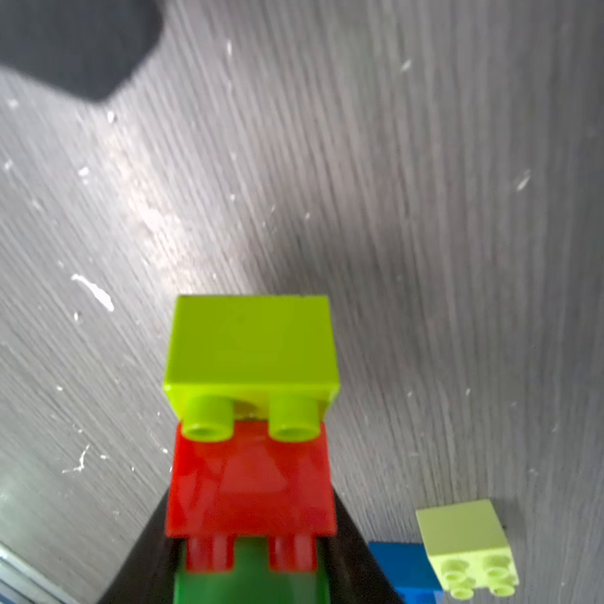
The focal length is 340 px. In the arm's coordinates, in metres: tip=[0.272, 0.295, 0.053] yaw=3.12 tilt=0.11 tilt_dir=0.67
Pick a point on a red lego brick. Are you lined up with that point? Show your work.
Red lego brick: pixel (252, 485)
Spot straight below the gripper: (271, 384)
Gap right in the image ≈ -0.001 m
Gap up in the image ≈ 0.028 m (measured in the arm's xy plane; from this camera angle, the point appears below the landing spot)
Image right, in the arm's axes = (cos(yaw), sin(yaw)) = (cos(3.12), sin(3.12)) = (-1.000, 0.022)
Image up, in the arm's axes = (-sin(yaw), cos(yaw)) = (-0.022, -1.000)
Move = gap right * image right + gap up * image up = -0.001 * (-1.000, 0.022) + 0.028 * (-0.022, -1.000) = (0.000, -0.028) m
Target = tip + move = (0.272, 0.295) + (0.000, -0.028) = (0.272, 0.267) m
Length of the move = sqrt(0.000^2 + (-0.028)^2) = 0.028 m
Lined up (within 0.02 m)? 0.028 >= 0.02, so no
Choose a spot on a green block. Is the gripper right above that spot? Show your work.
Green block: pixel (242, 585)
Spot straight below the gripper: (271, 384)
Gap right in the image ≈ -0.001 m
Gap up in the image ≈ 0.013 m (measured in the arm's xy plane; from this camera angle, the point appears below the landing spot)
Image right, in the arm's axes = (cos(yaw), sin(yaw)) = (cos(3.12), sin(3.12)) = (-1.000, 0.022)
Image up, in the arm's axes = (-sin(yaw), cos(yaw)) = (-0.022, -1.000)
Move = gap right * image right + gap up * image up = -0.001 * (-1.000, 0.022) + 0.013 * (-0.022, -1.000) = (0.001, -0.013) m
Target = tip + move = (0.272, 0.295) + (0.001, -0.013) = (0.273, 0.282) m
Length of the move = sqrt(0.001^2 + (-0.013)^2) = 0.013 m
Lined up (within 0.02 m)? 0.013 < 0.02, so yes
